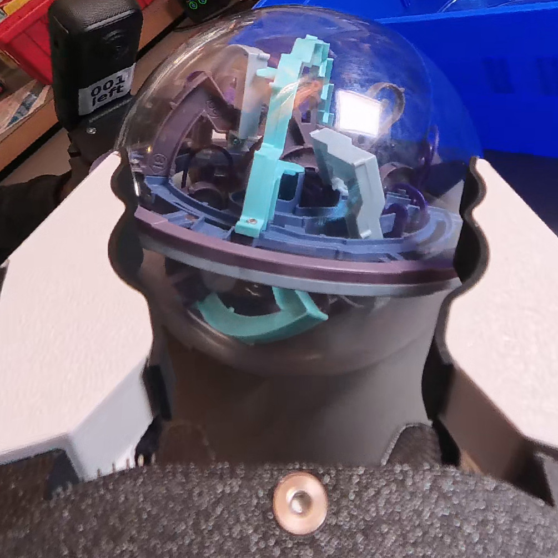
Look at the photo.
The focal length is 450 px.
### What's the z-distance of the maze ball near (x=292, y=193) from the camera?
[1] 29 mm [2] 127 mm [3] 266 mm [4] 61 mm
2

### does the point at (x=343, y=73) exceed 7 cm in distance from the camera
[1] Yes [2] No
1

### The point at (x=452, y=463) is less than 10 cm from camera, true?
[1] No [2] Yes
1

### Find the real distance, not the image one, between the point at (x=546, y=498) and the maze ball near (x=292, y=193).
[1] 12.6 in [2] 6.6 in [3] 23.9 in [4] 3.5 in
4

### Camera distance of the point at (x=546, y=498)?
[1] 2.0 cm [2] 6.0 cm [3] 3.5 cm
2

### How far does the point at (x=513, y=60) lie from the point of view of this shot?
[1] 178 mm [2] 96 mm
1

